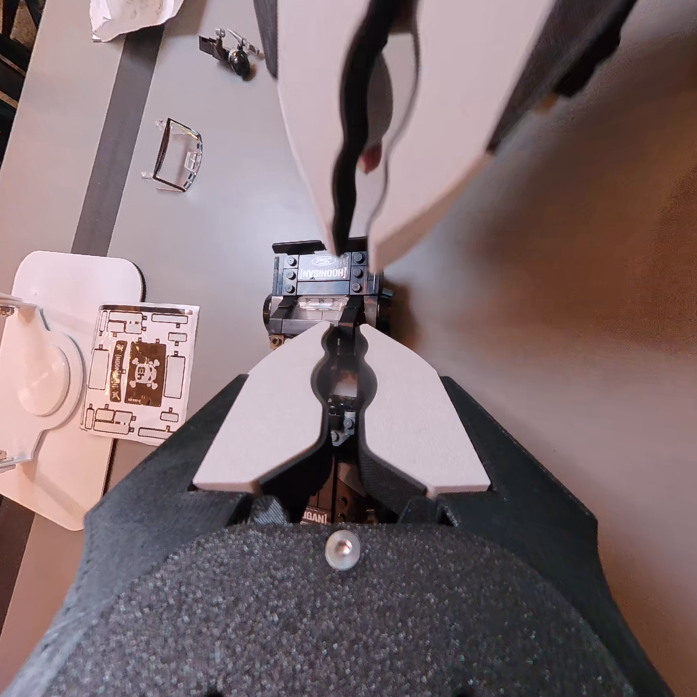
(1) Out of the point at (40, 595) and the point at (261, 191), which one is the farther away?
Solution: The point at (40, 595).
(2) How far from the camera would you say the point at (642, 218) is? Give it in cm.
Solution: 14.5 centimeters.
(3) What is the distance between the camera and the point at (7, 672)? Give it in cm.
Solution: 25.4 centimeters.
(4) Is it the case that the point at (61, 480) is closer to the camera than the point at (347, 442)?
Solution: Nope.
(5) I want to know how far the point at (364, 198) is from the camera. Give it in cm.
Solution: 19.0 centimeters.
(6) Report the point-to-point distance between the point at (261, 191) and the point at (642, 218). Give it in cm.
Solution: 22.6 centimeters.
